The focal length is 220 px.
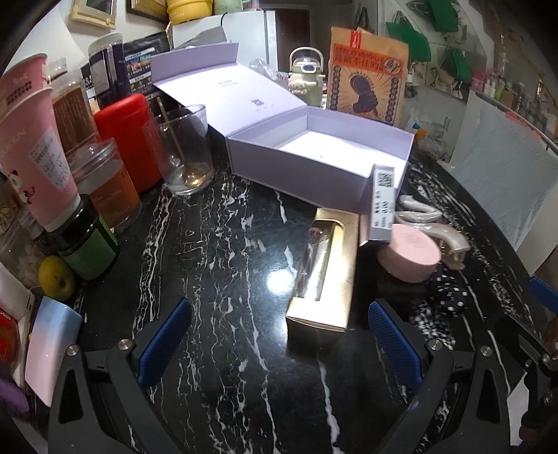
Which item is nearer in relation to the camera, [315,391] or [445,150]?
[315,391]

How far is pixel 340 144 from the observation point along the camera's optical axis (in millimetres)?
363

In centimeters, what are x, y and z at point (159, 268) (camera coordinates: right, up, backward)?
(-12.1, -3.2, -19.3)

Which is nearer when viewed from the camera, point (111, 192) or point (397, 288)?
point (397, 288)

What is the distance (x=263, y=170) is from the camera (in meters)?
0.26

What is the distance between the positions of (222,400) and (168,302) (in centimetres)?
9.7

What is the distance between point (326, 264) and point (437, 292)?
89mm

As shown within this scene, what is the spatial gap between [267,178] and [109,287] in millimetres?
233

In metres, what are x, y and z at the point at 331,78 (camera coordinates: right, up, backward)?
(0.101, 0.300, -0.316)

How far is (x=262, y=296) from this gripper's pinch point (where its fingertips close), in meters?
0.05

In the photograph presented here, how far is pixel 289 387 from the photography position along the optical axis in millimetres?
121

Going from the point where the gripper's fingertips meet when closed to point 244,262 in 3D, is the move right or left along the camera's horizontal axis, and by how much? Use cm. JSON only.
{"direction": "left", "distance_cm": 3.1}

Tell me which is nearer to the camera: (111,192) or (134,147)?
(111,192)

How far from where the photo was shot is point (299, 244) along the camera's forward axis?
0.686 ft

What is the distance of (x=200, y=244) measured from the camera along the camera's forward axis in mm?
212

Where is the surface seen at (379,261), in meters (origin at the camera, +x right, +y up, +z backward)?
(0.072, -0.018, -0.140)

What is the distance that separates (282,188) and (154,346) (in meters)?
0.23

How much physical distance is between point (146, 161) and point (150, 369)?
30.0 cm

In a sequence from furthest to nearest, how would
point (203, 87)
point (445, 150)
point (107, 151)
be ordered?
1. point (445, 150)
2. point (203, 87)
3. point (107, 151)

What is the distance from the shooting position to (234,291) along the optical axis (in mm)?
176

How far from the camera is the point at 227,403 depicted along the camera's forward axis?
0.369 ft

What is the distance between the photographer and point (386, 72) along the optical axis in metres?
0.27

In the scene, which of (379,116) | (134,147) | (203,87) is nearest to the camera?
(134,147)

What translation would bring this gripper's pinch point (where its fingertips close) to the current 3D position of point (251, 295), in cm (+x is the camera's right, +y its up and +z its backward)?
(-2.2, -1.4, -4.3)

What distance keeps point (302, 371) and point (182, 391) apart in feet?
0.30

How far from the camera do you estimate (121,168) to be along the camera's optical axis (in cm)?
20.7

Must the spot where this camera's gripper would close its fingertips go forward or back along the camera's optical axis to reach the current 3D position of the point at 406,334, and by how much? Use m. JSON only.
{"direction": "back", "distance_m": 0.059}
